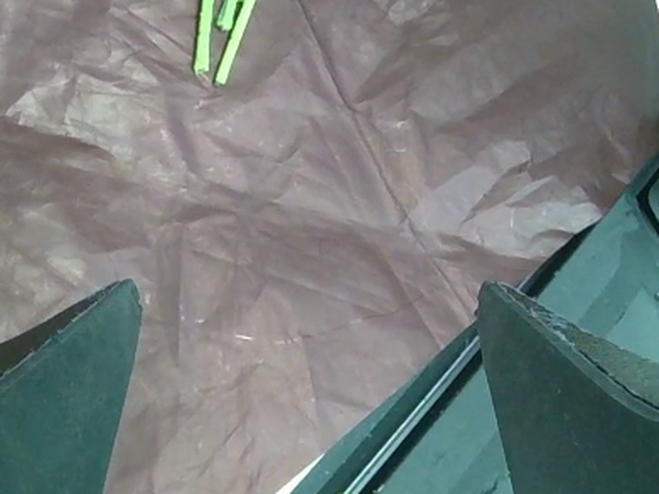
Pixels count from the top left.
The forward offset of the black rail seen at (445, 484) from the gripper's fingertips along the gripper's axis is 3.9 centimeters.
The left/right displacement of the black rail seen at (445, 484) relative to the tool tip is 7.6 centimeters right.
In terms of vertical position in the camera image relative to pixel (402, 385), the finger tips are further up.
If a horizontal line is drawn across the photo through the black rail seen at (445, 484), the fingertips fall above it.
